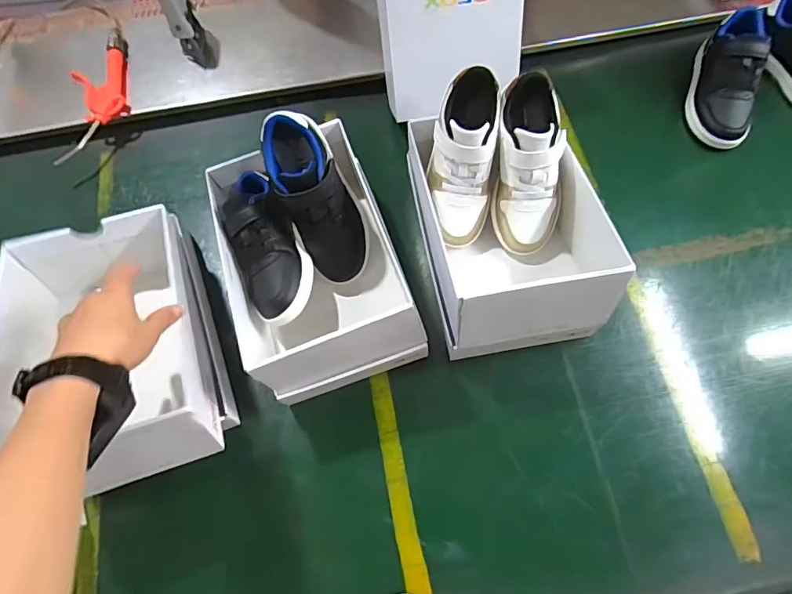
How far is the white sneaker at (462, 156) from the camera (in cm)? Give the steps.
Edges: (474, 65), (452, 247)
Physical size across the line of sight ≈ 22.0 cm
Size in the image = sqrt((474 - 452)^2 + (247 - 65)^2) = 183 px
Focal length ≈ 490 px
Distance from the camera = focal length * physical size / size in the image = 490 * 22.0 / 183 = 58.9 cm
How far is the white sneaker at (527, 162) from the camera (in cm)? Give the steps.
Edges: (538, 70), (519, 255)
Physical size across the line of sight ≈ 22.2 cm
Size in the image = sqrt((538 - 519)^2 + (255 - 70)^2) = 186 px
Distance from the camera = focal length * physical size / size in the image = 490 * 22.2 / 186 = 58.5 cm
